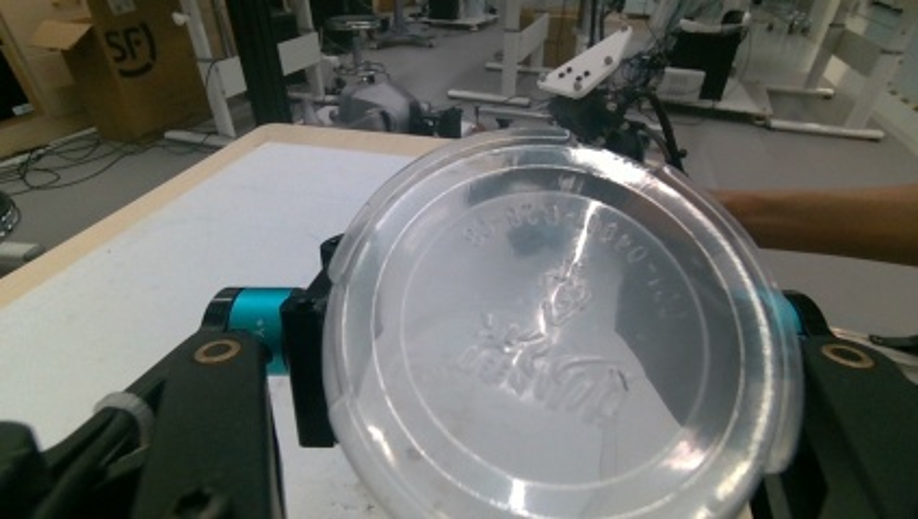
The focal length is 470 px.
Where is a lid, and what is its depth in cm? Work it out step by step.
Position in the image: (561, 366)
Edges: (328, 323), (789, 323)
Span in pixels = 789 - 328 = 461 px
Actual span ≈ 6.9 cm
Depth = focal length × actual span / span in pixels = 470 × 6.9 / 461 = 7.0 cm
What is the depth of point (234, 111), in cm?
233.4
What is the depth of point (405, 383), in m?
0.07
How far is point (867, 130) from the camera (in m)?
2.28
